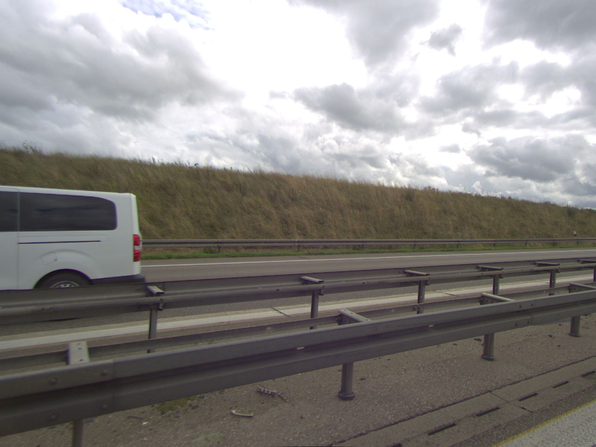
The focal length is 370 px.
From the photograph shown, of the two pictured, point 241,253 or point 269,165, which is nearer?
point 241,253

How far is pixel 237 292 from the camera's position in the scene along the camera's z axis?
4308 mm

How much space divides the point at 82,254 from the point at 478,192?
4938 cm

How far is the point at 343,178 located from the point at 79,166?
2221 cm

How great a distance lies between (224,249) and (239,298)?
1871 millimetres

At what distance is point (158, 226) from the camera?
6.09 m

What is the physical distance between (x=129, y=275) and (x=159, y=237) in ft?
2.28

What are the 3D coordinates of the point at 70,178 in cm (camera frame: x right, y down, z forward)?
(-1361, -260, 2270)

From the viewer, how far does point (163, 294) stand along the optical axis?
3.93m

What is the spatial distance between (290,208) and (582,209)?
189ft

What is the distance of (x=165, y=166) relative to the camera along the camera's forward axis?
27.9 meters

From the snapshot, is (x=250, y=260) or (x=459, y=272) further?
(x=250, y=260)

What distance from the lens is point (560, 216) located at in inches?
1944

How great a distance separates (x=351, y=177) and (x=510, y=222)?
1827 centimetres

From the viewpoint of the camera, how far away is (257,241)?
6811 millimetres

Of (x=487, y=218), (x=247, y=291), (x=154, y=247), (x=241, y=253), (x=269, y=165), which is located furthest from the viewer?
(x=487, y=218)

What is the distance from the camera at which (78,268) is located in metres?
5.47

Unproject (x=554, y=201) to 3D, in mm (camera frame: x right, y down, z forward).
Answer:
(40052, -3283, 55459)

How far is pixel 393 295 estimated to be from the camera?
24.1ft

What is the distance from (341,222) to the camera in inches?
1109

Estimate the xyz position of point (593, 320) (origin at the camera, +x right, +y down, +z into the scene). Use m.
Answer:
(4.80, 1.51, 5.71)

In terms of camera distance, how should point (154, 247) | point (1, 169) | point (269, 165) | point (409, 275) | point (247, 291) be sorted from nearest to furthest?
point (247, 291) → point (409, 275) → point (154, 247) → point (1, 169) → point (269, 165)

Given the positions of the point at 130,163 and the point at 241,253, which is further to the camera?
the point at 130,163
